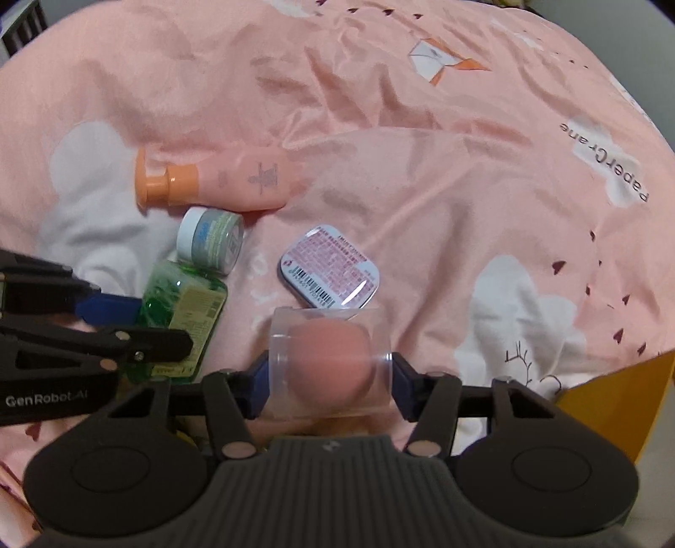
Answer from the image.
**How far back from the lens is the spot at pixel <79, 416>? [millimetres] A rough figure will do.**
77 mm.

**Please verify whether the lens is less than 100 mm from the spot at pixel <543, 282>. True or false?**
False.

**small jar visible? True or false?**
True.

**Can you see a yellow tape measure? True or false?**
False.

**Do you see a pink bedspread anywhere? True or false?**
True.

